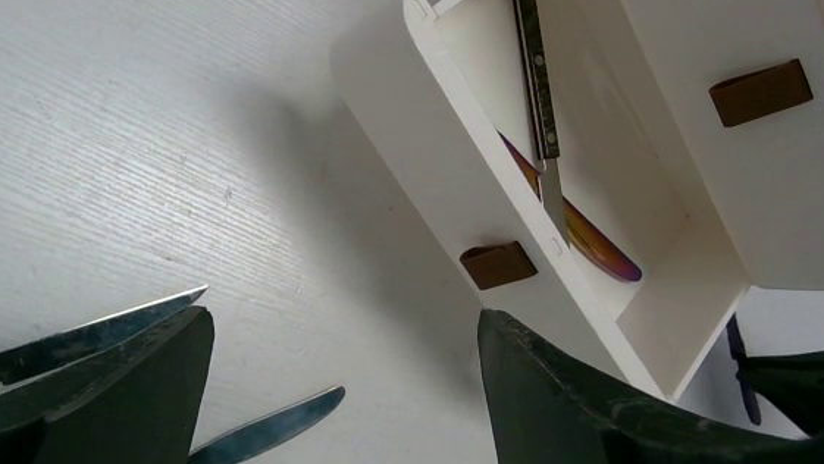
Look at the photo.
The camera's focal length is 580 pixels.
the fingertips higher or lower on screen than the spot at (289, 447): higher
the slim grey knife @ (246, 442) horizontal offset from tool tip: left: 6.6cm
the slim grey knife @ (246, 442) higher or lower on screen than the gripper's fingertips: lower
